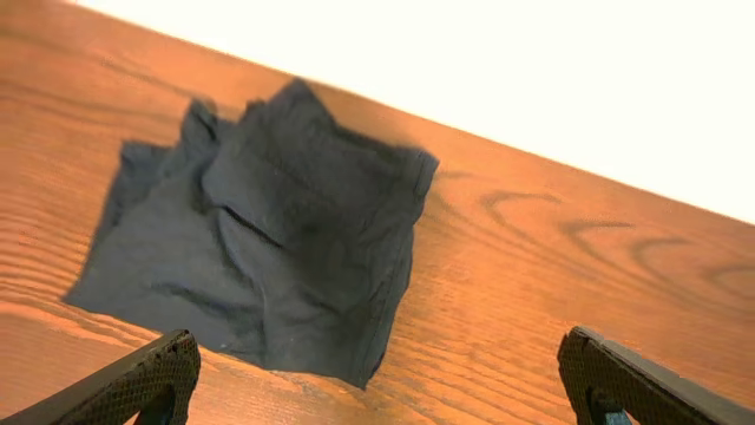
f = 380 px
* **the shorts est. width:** 32 centimetres.
